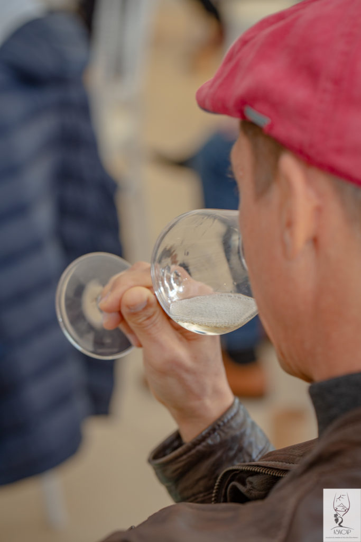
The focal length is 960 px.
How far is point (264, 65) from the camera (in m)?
0.451
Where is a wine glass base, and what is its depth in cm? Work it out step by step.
Location: (86, 306)
Edge pixels: (85, 254), (94, 357)
Size in the image = sqrt((94 - 85)^2 + (357 - 254)^2) = 103 px
Physical size ≈ 6.8 cm
Depth = focal length * physical size / size in the image = 960 * 6.8 / 103 = 63.4 cm
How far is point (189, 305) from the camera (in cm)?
55.6
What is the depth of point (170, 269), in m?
0.554
